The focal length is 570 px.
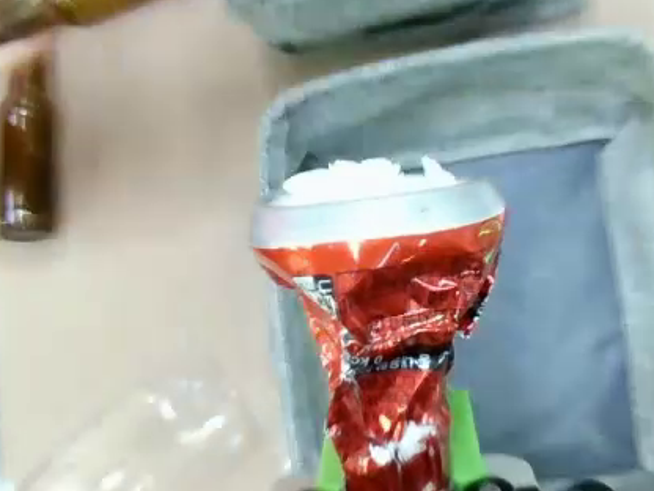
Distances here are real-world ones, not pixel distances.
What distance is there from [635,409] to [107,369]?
379 mm

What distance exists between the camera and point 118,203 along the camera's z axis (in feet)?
1.416

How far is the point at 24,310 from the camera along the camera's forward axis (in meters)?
0.453

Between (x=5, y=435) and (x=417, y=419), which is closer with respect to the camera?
(x=417, y=419)

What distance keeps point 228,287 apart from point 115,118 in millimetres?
177

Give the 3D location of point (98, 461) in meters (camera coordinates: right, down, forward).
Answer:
(-0.189, 0.171, 0.415)

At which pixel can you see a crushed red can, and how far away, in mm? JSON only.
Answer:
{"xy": [387, 356], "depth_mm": 108}

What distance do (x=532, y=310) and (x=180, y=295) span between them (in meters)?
0.244

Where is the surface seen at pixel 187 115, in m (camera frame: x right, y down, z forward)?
(-0.107, -0.099, 0.419)

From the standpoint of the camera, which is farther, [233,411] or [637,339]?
[233,411]

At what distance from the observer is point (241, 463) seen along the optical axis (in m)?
0.377

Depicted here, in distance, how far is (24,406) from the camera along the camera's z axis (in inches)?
17.53

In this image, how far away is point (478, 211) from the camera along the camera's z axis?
103 mm

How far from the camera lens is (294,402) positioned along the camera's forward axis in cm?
29.8

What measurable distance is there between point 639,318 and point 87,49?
485 mm

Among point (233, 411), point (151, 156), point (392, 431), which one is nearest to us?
point (392, 431)

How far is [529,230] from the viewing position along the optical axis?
1.090 ft

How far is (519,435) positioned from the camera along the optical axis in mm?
318
